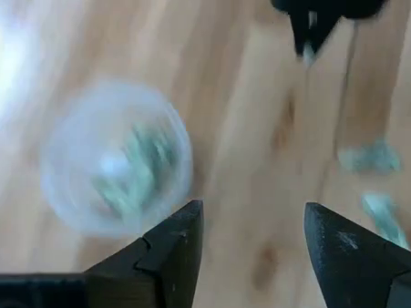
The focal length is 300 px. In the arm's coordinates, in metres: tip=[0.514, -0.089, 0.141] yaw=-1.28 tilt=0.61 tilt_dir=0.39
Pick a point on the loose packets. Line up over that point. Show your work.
Loose packets: pixel (380, 205)
Spot straight below the gripper: (256, 232)
Gap right in the image ~ 0.097 m
Gap up in the image ~ 0.020 m
Image right, in the arm's axes = (cos(yaw), sin(yaw)) = (cos(-1.28), sin(-1.28)) = (0.287, -0.958)
Image up, in the arm's axes = (-sin(yaw), cos(yaw)) = (0.958, 0.287)
Move = gap right * image right + gap up * image up = 0.097 * (0.287, -0.958) + 0.020 * (0.958, 0.287) = (0.047, -0.087) m
Goal = tip + move = (0.514, -0.089) + (0.047, -0.087) = (0.561, -0.176) m
Distance to move = sqrt(0.047**2 + (-0.087)**2) = 0.099 m
Lined up to begin with (within 0.02 m)? 0.099 >= 0.02, so no
